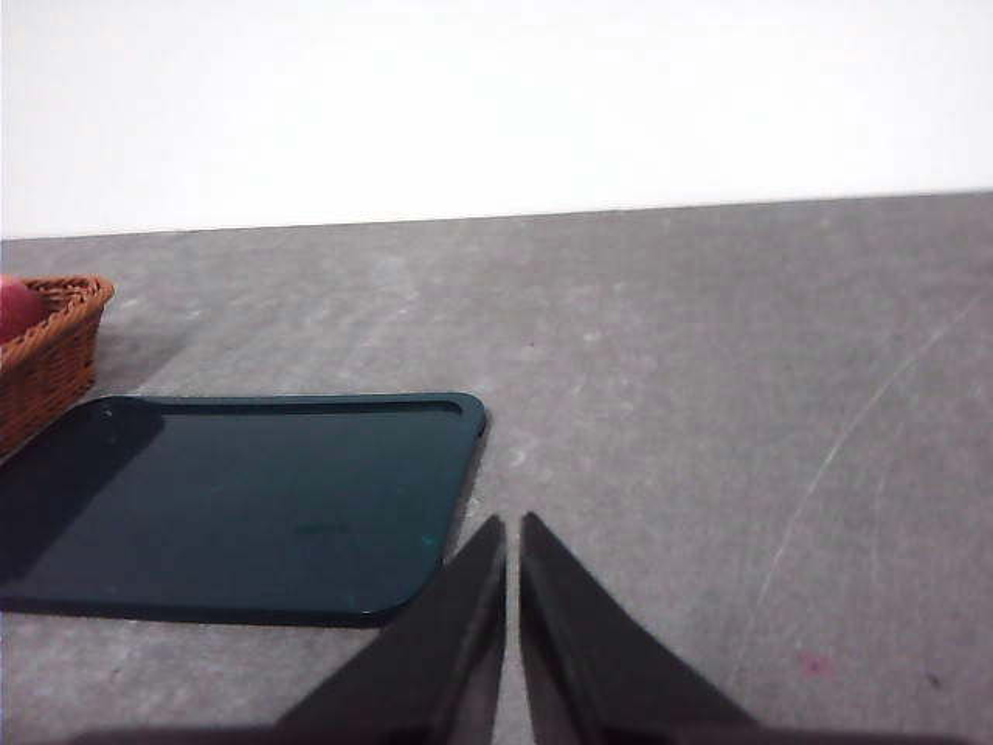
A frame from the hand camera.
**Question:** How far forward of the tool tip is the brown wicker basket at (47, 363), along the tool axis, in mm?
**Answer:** 297 mm

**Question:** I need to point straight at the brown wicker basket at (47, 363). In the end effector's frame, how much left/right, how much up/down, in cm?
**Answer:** 28.1 cm to the left, 7.9 cm down

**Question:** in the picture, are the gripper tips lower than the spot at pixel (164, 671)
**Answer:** no

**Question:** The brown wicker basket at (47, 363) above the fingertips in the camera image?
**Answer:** yes

